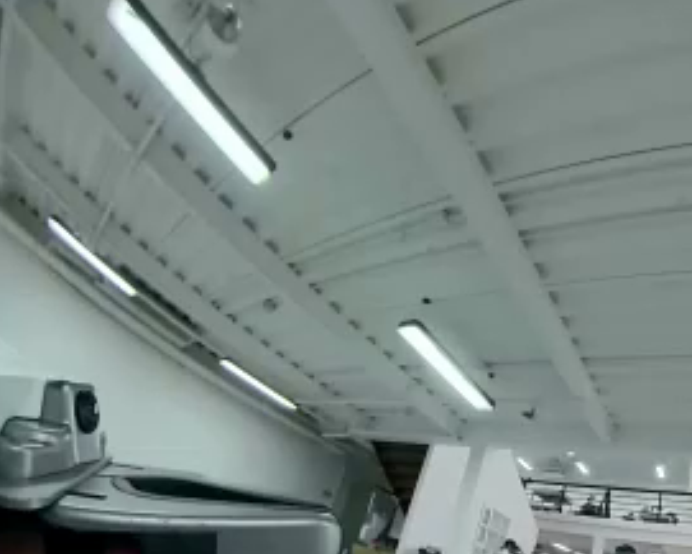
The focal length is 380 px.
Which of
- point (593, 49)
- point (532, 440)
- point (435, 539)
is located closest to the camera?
point (593, 49)

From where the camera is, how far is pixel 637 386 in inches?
100.10

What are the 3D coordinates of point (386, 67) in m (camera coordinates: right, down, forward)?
(0.119, -0.943, 1.792)

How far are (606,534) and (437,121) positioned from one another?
643.9 centimetres

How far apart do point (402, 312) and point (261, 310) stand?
1892 millimetres

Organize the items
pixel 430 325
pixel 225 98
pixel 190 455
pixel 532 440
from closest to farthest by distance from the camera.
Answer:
pixel 225 98 < pixel 430 325 < pixel 532 440 < pixel 190 455

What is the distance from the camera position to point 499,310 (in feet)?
9.116

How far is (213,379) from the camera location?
599.2 centimetres

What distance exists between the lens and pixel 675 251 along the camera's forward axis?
5.374 ft

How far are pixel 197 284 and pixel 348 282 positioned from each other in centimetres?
225.9

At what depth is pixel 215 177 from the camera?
3285 mm

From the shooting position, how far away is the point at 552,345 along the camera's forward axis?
2517 millimetres

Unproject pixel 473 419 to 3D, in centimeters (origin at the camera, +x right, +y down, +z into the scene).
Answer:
(153.9, 180.4, 455.1)

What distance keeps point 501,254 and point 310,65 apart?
1468 mm

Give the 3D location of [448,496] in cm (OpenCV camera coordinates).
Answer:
(120.2, 297.5, 464.4)

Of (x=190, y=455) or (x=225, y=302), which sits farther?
(x=190, y=455)

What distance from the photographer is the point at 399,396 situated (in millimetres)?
4858

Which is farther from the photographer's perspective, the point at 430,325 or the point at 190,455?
the point at 190,455

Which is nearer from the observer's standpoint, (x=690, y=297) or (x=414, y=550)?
(x=690, y=297)

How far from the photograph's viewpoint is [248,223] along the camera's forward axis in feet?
11.559

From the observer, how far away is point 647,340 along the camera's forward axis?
2.157 m

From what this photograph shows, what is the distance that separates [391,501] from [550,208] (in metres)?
5.087

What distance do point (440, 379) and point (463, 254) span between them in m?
1.988
